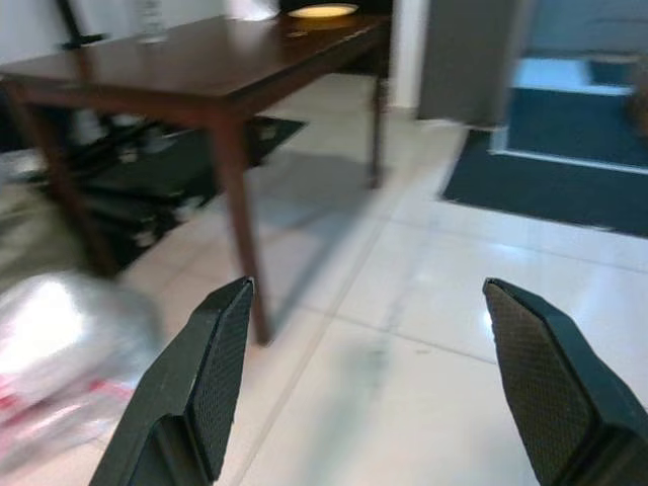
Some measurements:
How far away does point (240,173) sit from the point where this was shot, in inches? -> 31.3 inches, roughly.
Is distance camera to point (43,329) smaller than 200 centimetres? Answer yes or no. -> Yes
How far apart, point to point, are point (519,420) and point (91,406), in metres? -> The distance is about 1.006 metres.
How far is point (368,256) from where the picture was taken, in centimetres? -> Point (368,256) sits about 132.1 centimetres away.
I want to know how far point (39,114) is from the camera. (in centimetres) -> Its depth is about 107.2 centimetres.
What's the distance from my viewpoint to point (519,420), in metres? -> It's 0.093 metres away.
